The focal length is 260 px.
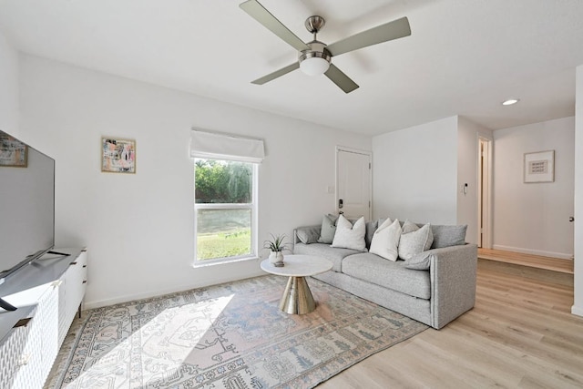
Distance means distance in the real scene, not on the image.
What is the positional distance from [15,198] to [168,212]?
5.26 feet

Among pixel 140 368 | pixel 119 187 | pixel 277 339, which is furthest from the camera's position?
pixel 119 187

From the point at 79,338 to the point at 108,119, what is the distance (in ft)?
6.55

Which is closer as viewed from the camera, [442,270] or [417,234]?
[442,270]

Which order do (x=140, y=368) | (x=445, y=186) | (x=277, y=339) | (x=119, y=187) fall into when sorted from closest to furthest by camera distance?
(x=140, y=368)
(x=277, y=339)
(x=119, y=187)
(x=445, y=186)

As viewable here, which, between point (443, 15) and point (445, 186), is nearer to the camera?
point (443, 15)

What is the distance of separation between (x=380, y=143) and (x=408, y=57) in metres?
2.85

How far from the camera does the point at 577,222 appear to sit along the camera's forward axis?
2.48 metres

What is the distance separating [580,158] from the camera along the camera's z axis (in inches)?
96.5

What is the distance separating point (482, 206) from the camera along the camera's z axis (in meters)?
4.93

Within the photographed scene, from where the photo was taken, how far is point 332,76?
6.81 ft

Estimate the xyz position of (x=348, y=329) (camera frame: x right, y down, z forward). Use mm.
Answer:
(485, 1147, 2176)

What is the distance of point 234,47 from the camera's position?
6.98ft

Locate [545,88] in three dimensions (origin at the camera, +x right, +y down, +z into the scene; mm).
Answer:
(2876, -1198, 2898)

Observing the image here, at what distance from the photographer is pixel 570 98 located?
319 cm

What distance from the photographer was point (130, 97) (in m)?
2.72

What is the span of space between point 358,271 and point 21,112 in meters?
3.54

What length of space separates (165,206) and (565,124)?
595 centimetres

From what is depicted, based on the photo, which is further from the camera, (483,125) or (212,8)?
(483,125)

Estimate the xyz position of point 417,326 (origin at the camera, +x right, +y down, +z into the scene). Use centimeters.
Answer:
(111, 116, 224)

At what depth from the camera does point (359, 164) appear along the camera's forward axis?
4906mm

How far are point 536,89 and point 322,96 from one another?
7.97 ft

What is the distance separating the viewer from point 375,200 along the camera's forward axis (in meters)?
5.07
